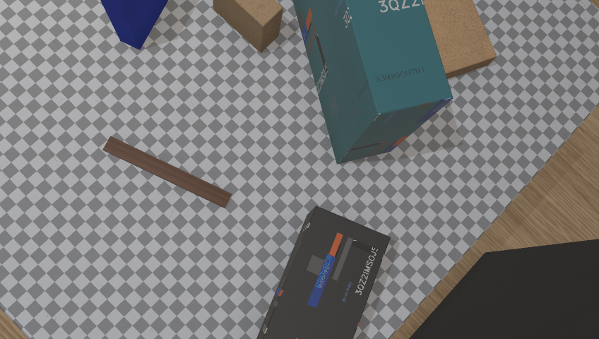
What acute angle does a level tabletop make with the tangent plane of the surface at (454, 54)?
0°
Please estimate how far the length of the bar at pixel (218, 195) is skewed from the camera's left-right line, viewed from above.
25°
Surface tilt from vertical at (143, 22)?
0°
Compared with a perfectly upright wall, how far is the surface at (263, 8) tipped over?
90°
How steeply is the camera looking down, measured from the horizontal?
77°
